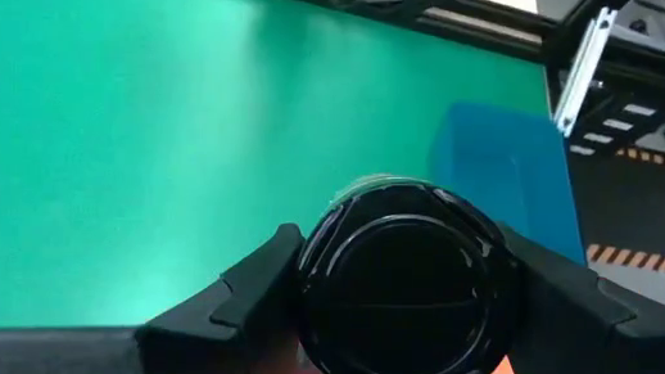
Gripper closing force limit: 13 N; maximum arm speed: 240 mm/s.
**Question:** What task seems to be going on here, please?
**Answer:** It seems to be a pick-and-place task, with a round object being gripped and perhaps moved over the work surface.

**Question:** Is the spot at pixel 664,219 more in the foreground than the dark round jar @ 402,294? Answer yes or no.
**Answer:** no

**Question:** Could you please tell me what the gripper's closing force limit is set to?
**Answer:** The gripper's closing force limit is set to 13 N.

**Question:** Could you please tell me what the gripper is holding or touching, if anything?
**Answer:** The gripper is holding a shiny, dark, round object between its two black jaws.

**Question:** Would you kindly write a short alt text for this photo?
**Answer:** A robot gripper's black jaws hold a glossy dark round object above a green surface, with a blue container nearby.

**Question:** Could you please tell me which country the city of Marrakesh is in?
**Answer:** Morocco

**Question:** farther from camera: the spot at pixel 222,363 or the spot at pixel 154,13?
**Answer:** the spot at pixel 154,13

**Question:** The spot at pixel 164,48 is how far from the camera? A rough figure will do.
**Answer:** 0.45 m

